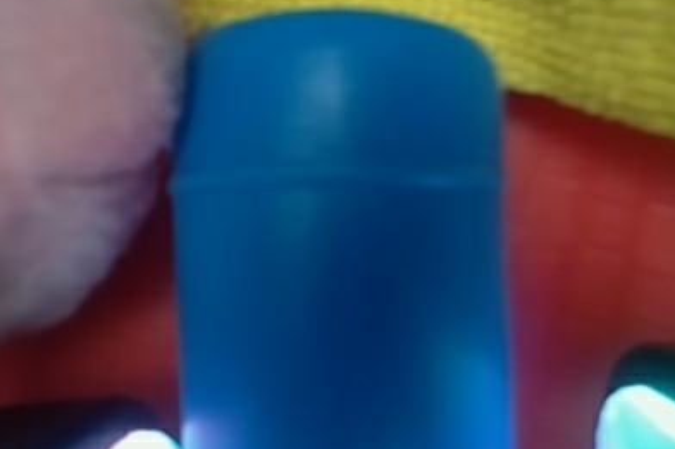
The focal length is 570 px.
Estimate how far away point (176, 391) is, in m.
0.071
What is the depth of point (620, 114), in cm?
6.1
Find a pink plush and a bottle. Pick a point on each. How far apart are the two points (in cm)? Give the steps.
Pink plush: pixel (31, 49), depth ≈ 4.2 cm
Bottle: pixel (348, 424), depth ≈ 4.2 cm
Gap across the image ≈ 3.7 cm
Depth gap = 4.2 - 4.2 = 0.0 cm
Distance = √(gap across the image² + depth gap²) = √(3.7² + 0.0²) = 3.7 cm
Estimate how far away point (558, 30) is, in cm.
5.8
